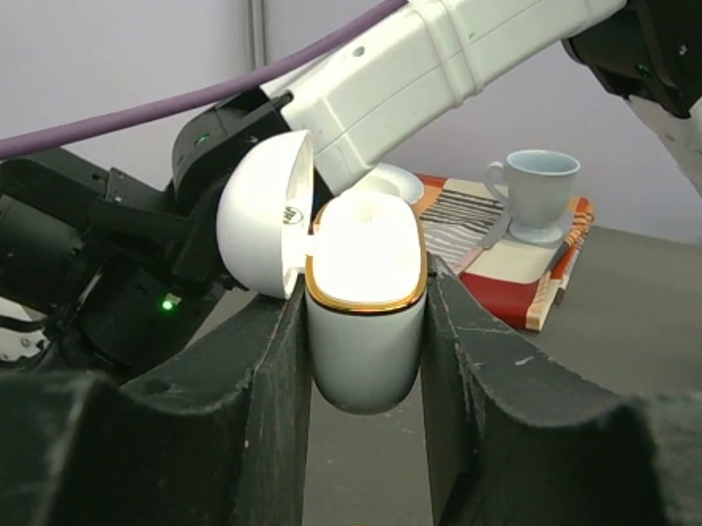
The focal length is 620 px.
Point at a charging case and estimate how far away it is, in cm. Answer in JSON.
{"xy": [359, 255], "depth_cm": 11.7}
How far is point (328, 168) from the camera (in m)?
0.287
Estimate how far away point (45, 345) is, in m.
0.340
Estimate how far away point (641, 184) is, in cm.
81.8
